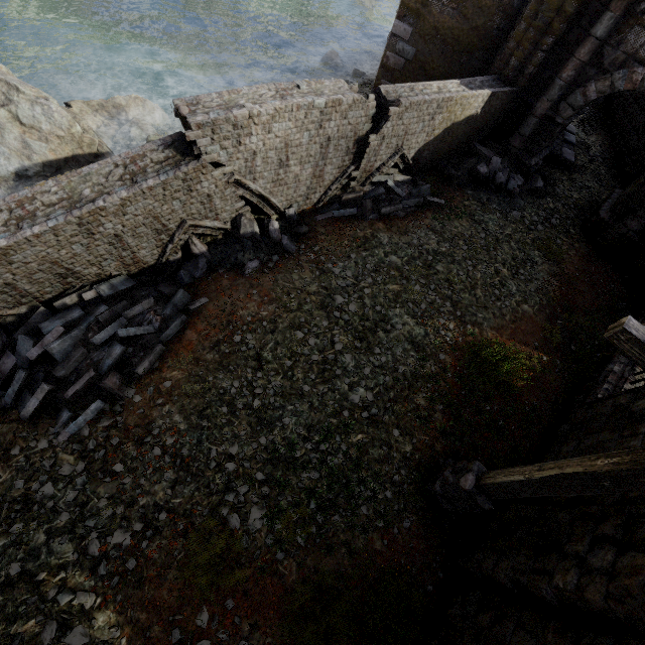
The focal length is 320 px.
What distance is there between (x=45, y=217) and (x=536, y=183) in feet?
45.2

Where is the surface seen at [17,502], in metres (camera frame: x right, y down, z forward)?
(-4.86, 2.87, 5.14)

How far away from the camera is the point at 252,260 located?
7.95 metres

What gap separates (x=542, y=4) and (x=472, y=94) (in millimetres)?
3045

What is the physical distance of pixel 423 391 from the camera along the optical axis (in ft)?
23.6

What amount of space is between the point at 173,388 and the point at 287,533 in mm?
3370

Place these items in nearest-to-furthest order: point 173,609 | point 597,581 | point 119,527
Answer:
point 597,581
point 173,609
point 119,527

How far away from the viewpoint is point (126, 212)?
6.11 meters

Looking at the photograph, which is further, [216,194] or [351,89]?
[351,89]

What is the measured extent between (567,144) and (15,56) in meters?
24.6

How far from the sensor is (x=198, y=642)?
4.71 metres

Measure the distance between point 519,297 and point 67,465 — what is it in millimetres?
10943

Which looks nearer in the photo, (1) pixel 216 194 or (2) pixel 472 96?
(1) pixel 216 194

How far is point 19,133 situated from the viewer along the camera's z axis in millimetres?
9320

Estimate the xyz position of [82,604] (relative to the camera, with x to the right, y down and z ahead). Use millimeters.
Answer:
(-3499, 4101, 4695)

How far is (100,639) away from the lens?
4.57 metres

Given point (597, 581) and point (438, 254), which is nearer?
point (597, 581)

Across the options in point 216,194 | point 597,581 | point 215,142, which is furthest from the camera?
point 216,194

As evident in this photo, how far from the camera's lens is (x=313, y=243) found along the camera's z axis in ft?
28.1

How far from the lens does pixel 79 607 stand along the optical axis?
468cm

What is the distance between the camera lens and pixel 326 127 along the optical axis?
24.3 ft

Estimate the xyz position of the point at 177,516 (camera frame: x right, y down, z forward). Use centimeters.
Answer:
(-241, 323, 536)

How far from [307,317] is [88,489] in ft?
16.5
